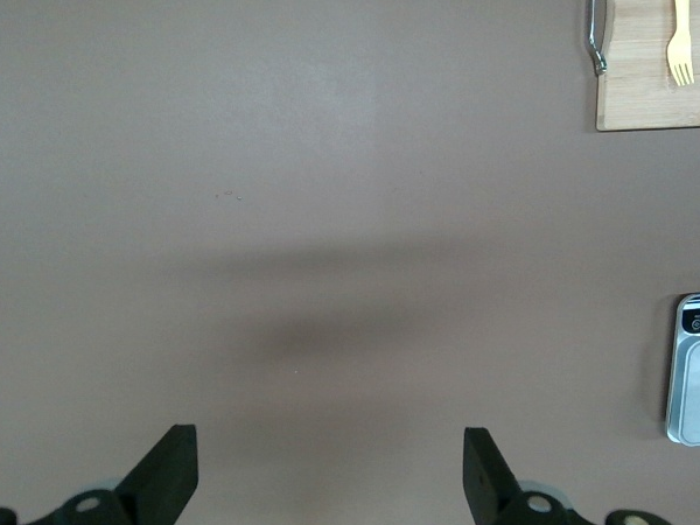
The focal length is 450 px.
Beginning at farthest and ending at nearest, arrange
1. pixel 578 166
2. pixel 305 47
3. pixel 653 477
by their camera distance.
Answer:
pixel 653 477 → pixel 578 166 → pixel 305 47

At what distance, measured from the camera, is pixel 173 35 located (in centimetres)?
46.1

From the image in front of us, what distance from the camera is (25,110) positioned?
469 mm

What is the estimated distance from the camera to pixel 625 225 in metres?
0.529

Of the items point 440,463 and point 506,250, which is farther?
point 440,463

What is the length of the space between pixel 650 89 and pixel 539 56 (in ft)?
0.428

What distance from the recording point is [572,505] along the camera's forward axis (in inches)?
23.99

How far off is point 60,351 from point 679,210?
749 millimetres

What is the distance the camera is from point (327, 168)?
0.497 meters

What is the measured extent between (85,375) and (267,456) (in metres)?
0.238

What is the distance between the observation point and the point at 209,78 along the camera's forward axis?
0.471 m

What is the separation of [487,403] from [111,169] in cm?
51.8

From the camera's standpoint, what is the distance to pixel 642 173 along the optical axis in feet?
1.695

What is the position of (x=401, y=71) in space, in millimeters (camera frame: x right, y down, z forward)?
(55, -203, 479)

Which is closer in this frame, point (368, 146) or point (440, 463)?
point (368, 146)

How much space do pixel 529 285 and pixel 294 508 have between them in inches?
16.33

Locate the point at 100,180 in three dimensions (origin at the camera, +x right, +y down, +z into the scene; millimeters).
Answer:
(-266, -88, 487)

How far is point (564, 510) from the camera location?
10.0 cm

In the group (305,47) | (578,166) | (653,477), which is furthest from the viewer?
(653,477)

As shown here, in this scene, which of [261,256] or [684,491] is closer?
[261,256]

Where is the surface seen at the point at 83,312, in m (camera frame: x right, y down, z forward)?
(-0.303, 0.056, 0.517)

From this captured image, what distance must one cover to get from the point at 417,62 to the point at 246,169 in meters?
0.215

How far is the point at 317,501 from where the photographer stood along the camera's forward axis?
1.926ft
